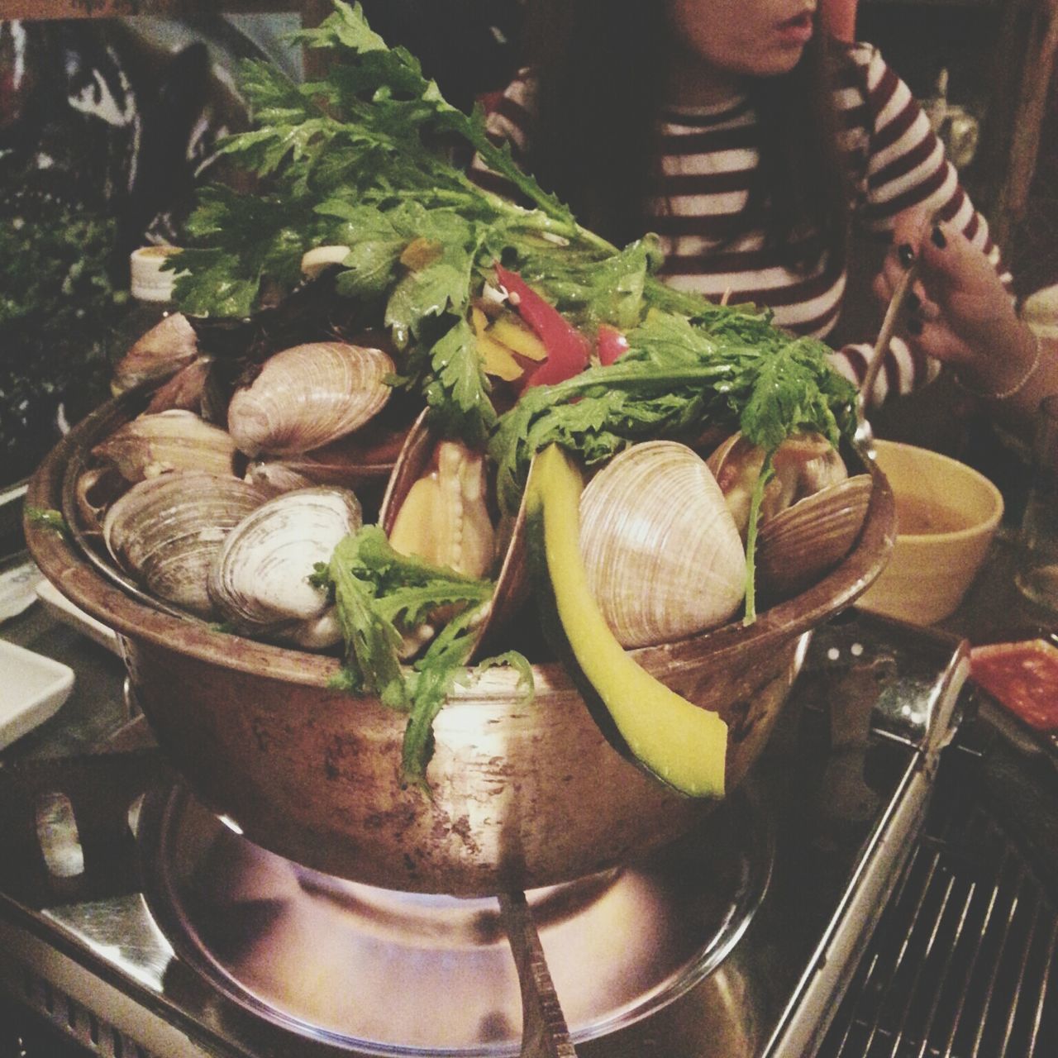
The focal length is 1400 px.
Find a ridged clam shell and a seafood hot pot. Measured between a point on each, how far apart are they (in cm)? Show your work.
Ridged clam shell: at (660, 545), depth ≈ 43.2 cm
Seafood hot pot: at (483, 732), depth ≈ 42.4 cm
Difference in the image plane ≈ 7.9 cm
Depth difference = 43.2 - 42.4 = 0.8 cm
Total distance = √(difference in the image plane² + depth difference²) = √(7.9² + 0.8²) = 7.9 cm
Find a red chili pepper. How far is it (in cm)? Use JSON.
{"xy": [547, 331], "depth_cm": 48.4}
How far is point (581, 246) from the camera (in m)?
0.539
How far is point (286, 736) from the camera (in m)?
0.436
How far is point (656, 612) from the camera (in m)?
0.430
